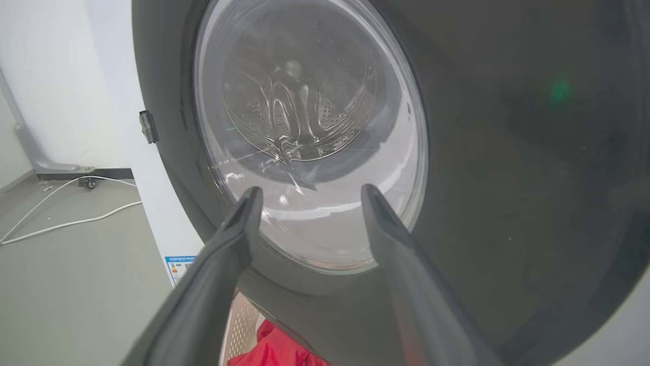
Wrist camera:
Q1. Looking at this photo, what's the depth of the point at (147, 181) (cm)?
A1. 43.6 centimeters

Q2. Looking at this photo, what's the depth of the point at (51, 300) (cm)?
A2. 56.8 centimeters

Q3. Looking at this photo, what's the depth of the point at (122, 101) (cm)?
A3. 36.4 centimeters

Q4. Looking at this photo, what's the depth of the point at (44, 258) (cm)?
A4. 66.8 centimeters

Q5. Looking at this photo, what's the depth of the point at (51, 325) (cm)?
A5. 51.7 centimeters

